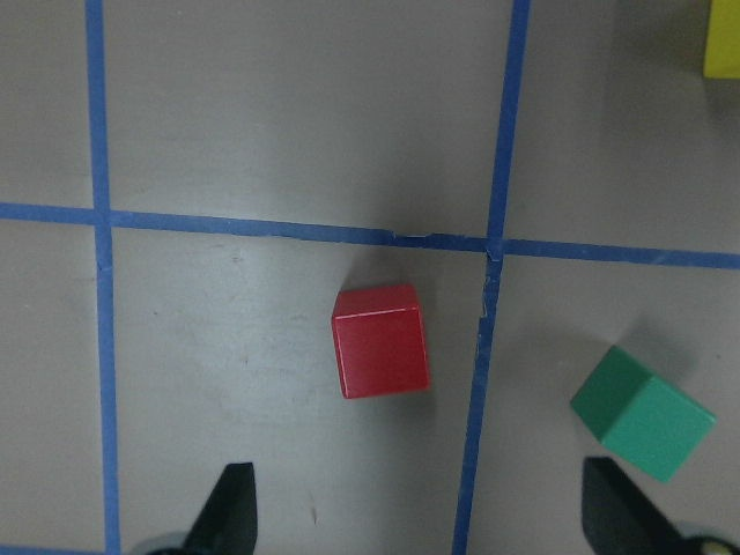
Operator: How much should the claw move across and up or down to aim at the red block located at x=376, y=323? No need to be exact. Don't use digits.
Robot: one centimetre to the left / two centimetres up
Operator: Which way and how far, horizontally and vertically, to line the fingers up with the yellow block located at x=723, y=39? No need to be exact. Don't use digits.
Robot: seventeen centimetres to the right / seventeen centimetres up
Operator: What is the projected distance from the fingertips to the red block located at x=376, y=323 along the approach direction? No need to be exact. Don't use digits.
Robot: twelve centimetres
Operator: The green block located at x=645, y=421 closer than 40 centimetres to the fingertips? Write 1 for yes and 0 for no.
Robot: 1
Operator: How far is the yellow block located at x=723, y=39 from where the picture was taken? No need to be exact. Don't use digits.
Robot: twenty-eight centimetres
